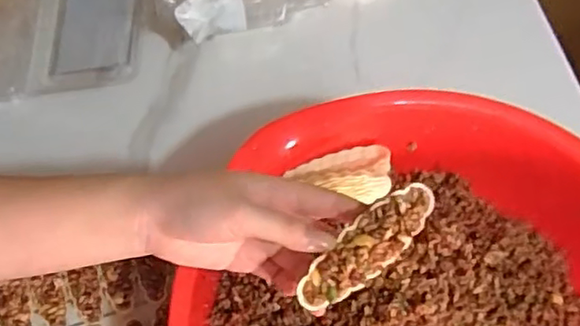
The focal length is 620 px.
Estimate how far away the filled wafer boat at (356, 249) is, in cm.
37.3
